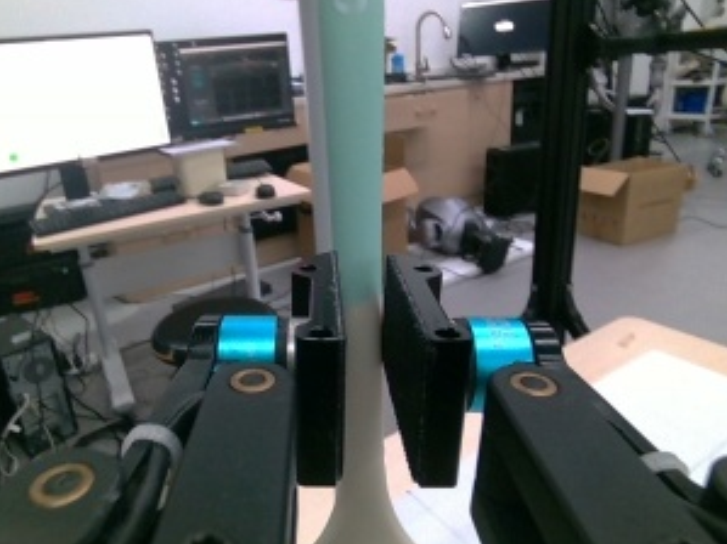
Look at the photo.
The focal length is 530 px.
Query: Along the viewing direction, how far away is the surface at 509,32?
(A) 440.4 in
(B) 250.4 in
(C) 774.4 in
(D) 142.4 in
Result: (D)
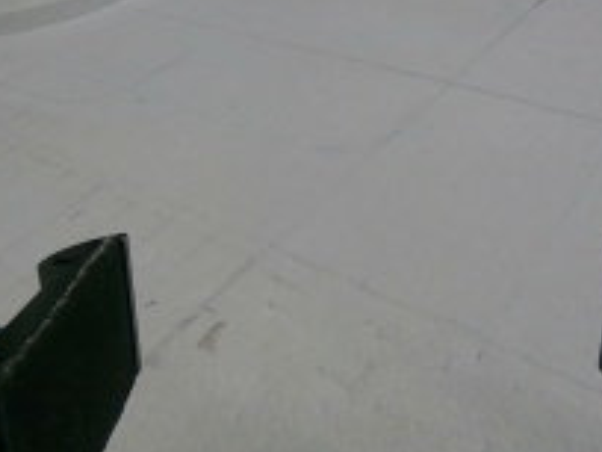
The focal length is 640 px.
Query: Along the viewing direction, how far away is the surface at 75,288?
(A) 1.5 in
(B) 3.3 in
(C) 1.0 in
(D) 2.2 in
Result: (B)
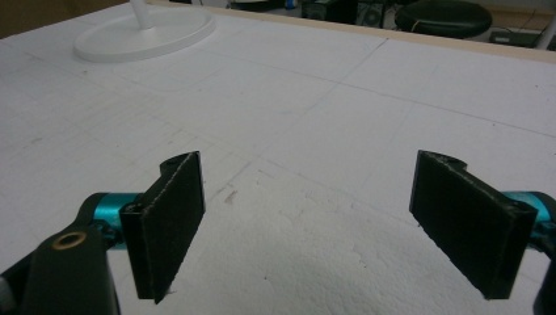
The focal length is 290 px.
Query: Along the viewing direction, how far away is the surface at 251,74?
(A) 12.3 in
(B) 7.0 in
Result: (A)
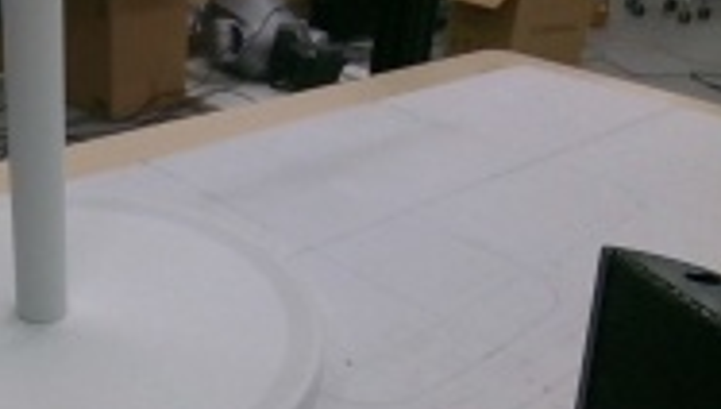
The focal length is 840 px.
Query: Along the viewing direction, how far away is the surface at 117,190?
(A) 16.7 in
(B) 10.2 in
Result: (A)
